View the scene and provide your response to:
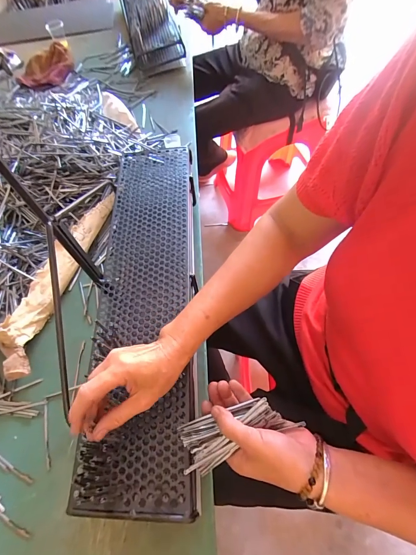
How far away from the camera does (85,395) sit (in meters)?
0.254

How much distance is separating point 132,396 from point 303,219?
0.278m

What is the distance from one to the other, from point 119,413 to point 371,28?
3.797 ft

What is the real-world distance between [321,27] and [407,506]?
94.1 cm

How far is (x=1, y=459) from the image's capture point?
0.403 meters

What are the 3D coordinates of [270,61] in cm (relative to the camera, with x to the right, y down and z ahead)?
(17.3, -63.3, 87.2)

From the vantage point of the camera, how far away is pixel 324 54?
34.51 inches

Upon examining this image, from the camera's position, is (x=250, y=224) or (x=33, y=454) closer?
(x=33, y=454)

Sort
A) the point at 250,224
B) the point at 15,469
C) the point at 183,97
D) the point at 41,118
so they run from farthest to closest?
1. the point at 250,224
2. the point at 183,97
3. the point at 41,118
4. the point at 15,469

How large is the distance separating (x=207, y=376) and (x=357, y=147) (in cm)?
35.1

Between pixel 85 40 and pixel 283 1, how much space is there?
76.9cm

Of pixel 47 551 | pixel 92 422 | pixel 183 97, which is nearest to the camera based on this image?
pixel 92 422

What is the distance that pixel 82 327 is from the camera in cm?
50.2

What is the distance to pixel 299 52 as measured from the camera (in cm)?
85.6

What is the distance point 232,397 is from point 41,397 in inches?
12.77

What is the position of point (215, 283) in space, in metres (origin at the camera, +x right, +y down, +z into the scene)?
(0.007, 0.008, 0.363)

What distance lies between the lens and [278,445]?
285mm

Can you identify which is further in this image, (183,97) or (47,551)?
(183,97)

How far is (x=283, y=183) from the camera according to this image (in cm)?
153.8

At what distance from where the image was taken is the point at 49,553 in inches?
13.76

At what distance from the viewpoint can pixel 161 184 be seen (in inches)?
27.60

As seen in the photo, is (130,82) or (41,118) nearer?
(41,118)

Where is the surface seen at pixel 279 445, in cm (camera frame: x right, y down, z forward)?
(6.8, 16.6, 28.4)
